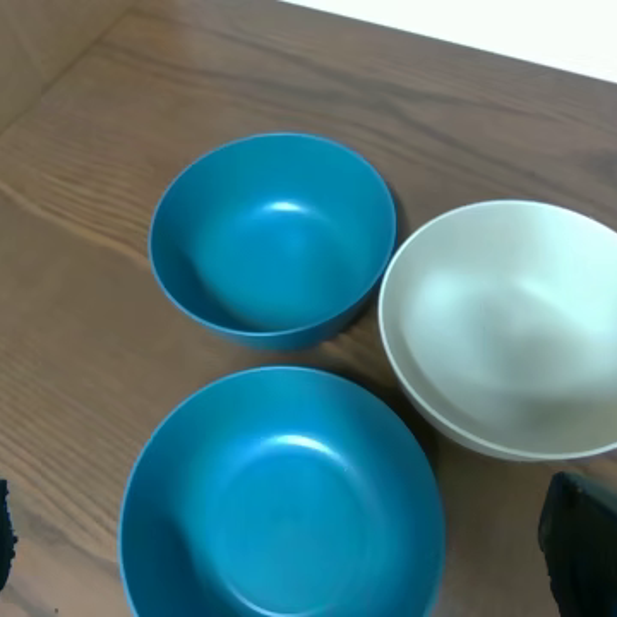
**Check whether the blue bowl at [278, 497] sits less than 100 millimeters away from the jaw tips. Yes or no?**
No

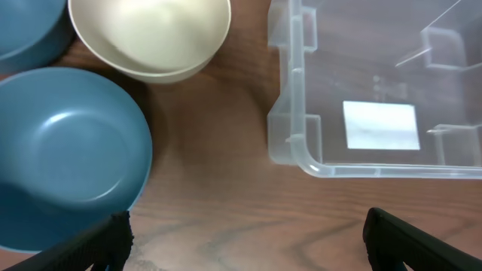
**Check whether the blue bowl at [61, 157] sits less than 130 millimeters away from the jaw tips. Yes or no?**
No

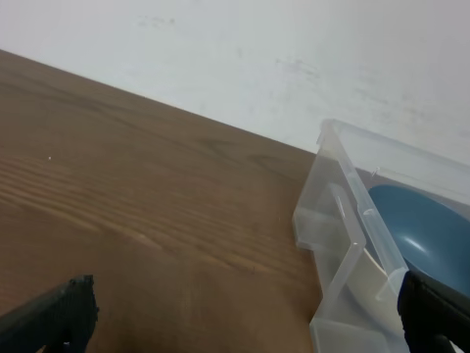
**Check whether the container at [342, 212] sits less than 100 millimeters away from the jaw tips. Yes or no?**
No

